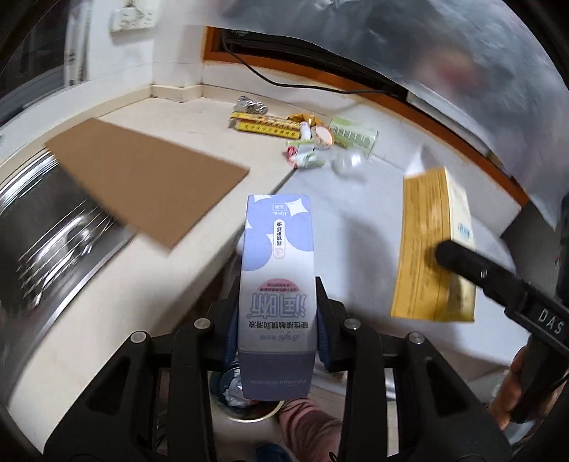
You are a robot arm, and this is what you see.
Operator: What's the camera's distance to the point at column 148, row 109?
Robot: 445 mm
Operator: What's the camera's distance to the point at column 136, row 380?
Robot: 43 mm
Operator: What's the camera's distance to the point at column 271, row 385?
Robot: 84 mm
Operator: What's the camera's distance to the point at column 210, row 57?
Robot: 468 mm
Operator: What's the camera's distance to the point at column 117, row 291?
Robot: 148 mm
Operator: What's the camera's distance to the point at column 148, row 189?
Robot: 237 mm
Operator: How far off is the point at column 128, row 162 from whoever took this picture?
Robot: 268 mm
